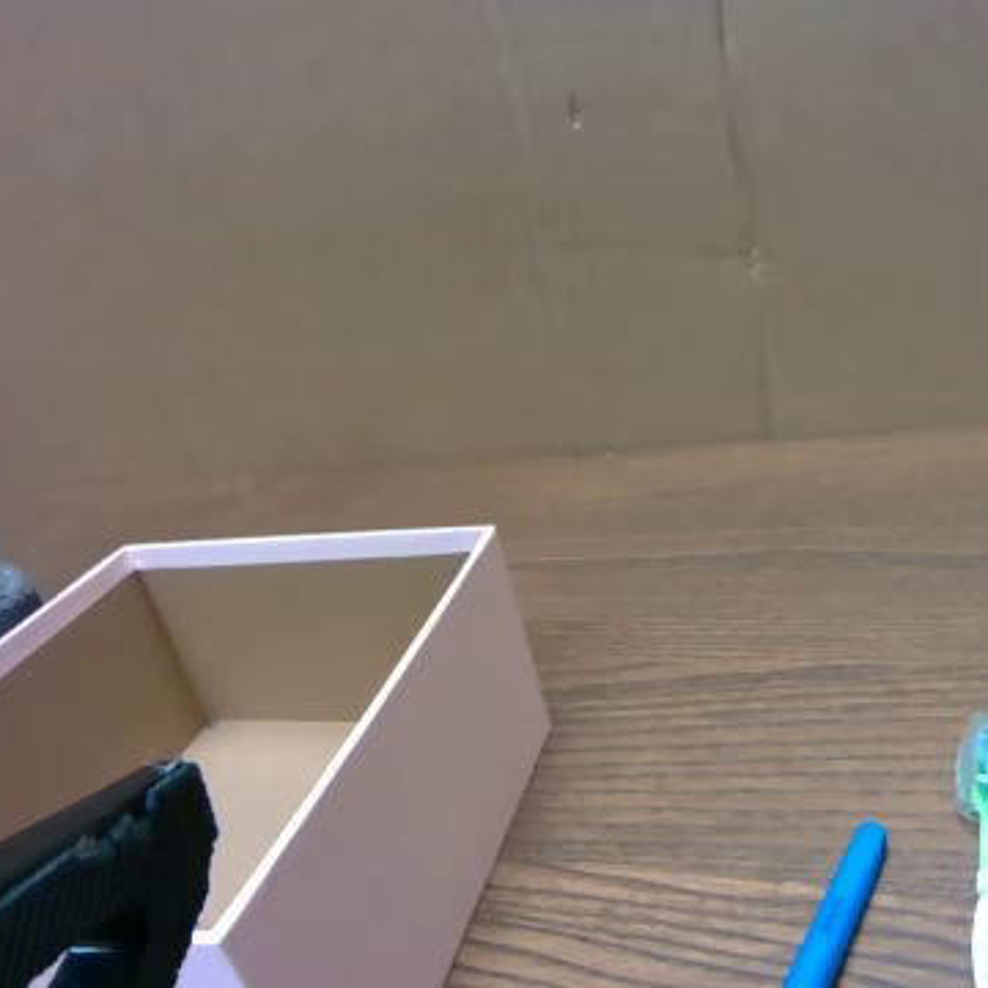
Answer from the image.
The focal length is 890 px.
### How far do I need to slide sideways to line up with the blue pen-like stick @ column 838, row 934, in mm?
65 millimetres right.

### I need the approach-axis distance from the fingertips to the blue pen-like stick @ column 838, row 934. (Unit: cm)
11.7 centimetres.

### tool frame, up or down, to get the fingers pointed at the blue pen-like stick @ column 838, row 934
Down.

